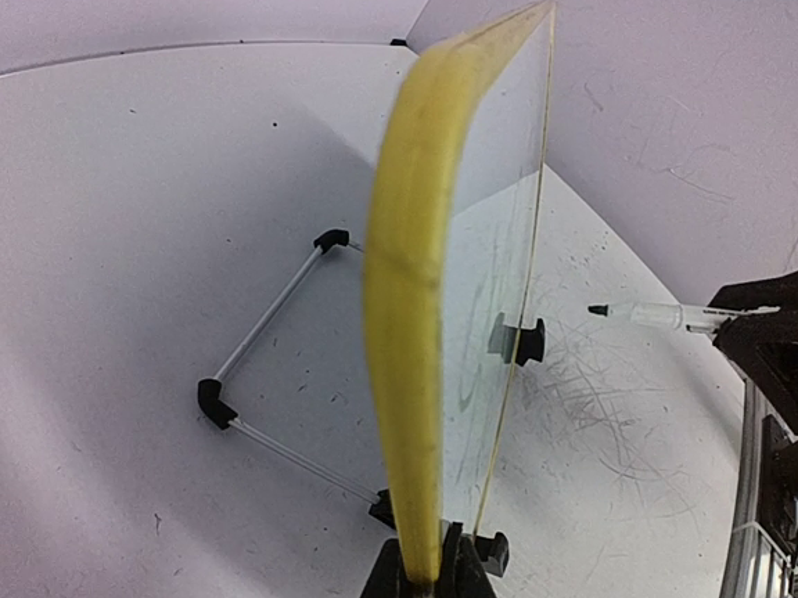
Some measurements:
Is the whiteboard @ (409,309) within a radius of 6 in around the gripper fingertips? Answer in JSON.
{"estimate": true}

